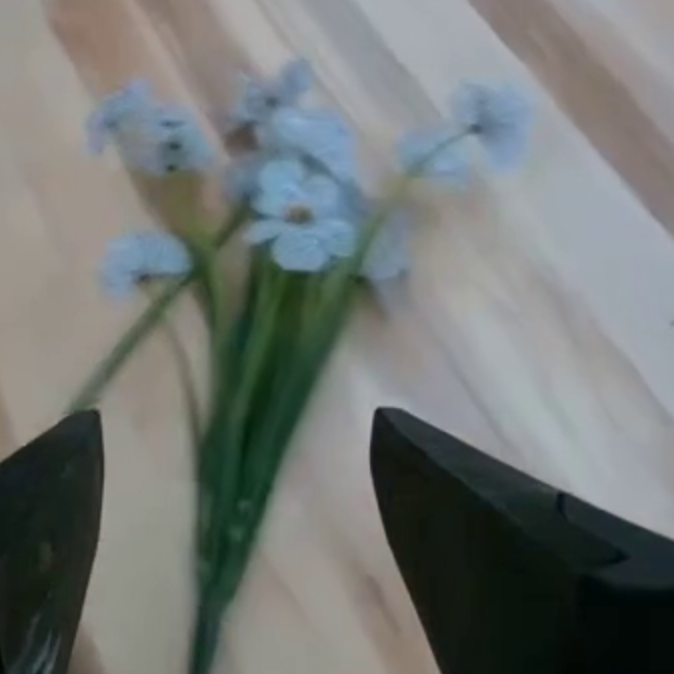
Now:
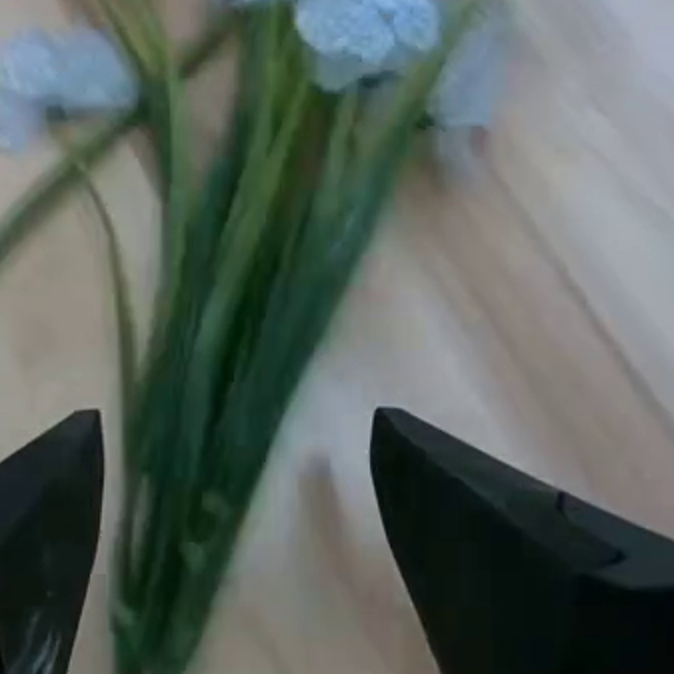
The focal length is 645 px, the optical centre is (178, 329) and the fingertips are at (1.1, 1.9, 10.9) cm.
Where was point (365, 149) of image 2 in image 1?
[325, 300]
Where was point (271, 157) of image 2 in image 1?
[271, 305]
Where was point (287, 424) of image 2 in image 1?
[286, 459]
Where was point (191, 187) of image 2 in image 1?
[226, 324]
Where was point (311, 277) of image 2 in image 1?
[296, 375]
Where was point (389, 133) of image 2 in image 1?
[340, 284]
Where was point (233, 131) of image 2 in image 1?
[249, 286]
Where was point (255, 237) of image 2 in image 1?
[262, 355]
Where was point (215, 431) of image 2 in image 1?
[244, 466]
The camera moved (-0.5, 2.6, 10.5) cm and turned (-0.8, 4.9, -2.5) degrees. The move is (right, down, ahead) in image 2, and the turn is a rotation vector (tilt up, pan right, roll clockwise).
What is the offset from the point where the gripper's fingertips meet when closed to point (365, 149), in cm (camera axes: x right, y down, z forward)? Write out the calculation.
Match in image 1: (325, 300)
Lens distortion: small
With the camera's turn undone = (325, 300) rotated by (0.8, -4.9, 2.5) degrees = (269, 297)
Parallax in y = 297 - 149 = 148 px
Pixels from centre = 297 - 329 = -32 px
Depth = (focal length × move down - pixels from centre × move ahead) / parallax = (645 × 2.6 - (-32) × 10.5) / 148 = (1677 - (-336)) / 148 = 2013 / 148 = 13.6 cm
Right of the camera = (x - centre x) × depth / focal length = (365 - 178) × 13.6 / 645 = 3.9 cm
Down from the camera = (y - centre y) × depth / focal length = (149 - 329) × 13.6 / 645 = -3.8 cm
Offset = (right, down, depth) - fingertips = (3.9, -3.8, 13.6) - (1.1, 1.9, 10.9) = (2.8, -5.7, 2.7) cm
Is that point where the fingertips would close? no
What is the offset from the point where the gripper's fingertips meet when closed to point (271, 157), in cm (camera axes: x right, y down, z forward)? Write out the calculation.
Match in image 1: (271, 305)
Lens distortion: small
With the camera's turn undone = (271, 305) rotated by (0.8, -4.9, 2.5) degrees = (216, 299)
Parallax in y = 299 - 157 = 142 px
Pixels from centre = 299 - 329 = -30 px
Depth = (focal length × move down - pixels from centre × move ahead) / parallax = (645 × 2.6 - (-30) × 10.5) / 142 = (1677 - (-315)) / 142 = 1992 / 142 = 14.0 cm
Right of the camera = (x - centre x) × depth / focal length = (271 - 178) × 14.0 / 645 = 2.0 cm
Down from the camera = (y - centre y) × depth / focal length = (157 - 329) × 14.0 / 645 = -3.7 cm
Offset = (right, down, depth) - fingertips = (2.0, -3.7, 14.0) - (1.1, 1.9, 10.9) = (0.9, -5.6, 3.1) cm
Is that point where the fingertips would close? no
